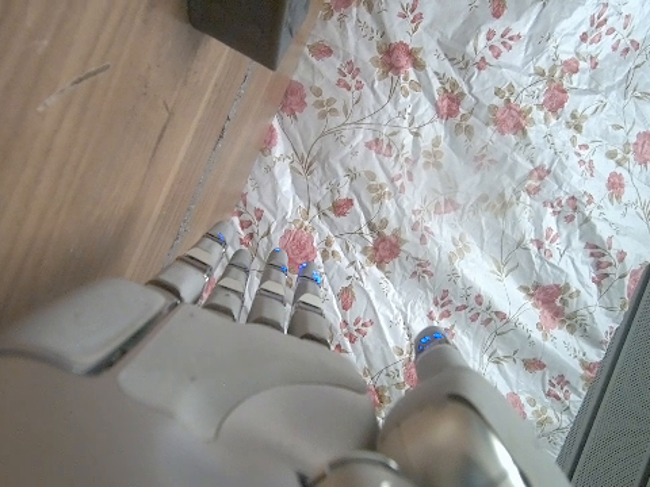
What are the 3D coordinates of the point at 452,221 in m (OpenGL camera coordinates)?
(0.246, 0.039, -0.622)

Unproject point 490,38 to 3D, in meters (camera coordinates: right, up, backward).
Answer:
(0.299, 0.346, -0.600)

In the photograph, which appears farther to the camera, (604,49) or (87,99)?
(604,49)

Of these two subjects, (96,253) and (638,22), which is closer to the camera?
(96,253)

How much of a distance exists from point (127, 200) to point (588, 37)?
0.833 m

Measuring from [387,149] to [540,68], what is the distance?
318 millimetres

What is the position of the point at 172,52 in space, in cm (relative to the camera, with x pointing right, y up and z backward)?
(-8.4, 9.7, -16.1)

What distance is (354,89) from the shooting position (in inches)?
22.87

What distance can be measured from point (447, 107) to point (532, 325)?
1.439 feet

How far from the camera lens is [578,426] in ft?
4.073

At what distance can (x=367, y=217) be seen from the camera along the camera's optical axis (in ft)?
1.951

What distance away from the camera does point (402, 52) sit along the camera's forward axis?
0.587m

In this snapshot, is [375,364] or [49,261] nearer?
[49,261]

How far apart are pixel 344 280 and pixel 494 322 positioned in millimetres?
318

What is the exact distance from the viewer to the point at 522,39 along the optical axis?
610mm

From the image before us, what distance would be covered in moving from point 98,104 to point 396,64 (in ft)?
1.882

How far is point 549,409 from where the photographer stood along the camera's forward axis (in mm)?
668

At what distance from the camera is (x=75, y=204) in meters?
0.131

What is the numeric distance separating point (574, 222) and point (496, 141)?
0.216 m

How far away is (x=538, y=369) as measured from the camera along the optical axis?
26.11 inches

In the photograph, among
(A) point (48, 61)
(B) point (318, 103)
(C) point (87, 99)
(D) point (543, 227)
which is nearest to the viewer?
(A) point (48, 61)

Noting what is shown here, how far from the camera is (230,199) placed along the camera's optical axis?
18.91 inches

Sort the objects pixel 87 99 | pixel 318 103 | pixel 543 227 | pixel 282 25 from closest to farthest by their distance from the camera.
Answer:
pixel 87 99 < pixel 282 25 < pixel 318 103 < pixel 543 227
